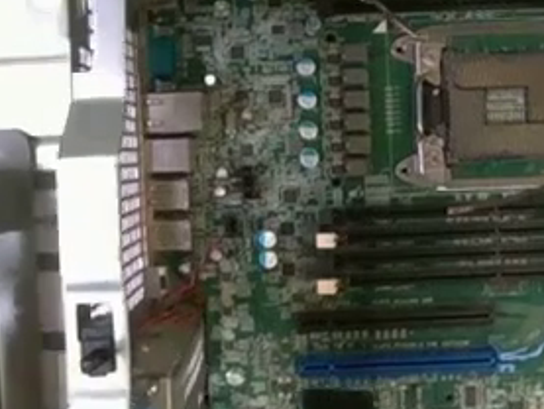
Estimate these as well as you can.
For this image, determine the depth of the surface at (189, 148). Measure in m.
0.333 metres
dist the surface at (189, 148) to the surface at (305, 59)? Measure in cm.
6.7 centimetres
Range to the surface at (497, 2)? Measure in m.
0.350 metres
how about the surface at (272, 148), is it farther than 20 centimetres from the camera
Yep
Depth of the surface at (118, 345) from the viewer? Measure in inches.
8.3 inches
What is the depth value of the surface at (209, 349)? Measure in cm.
36.3 centimetres
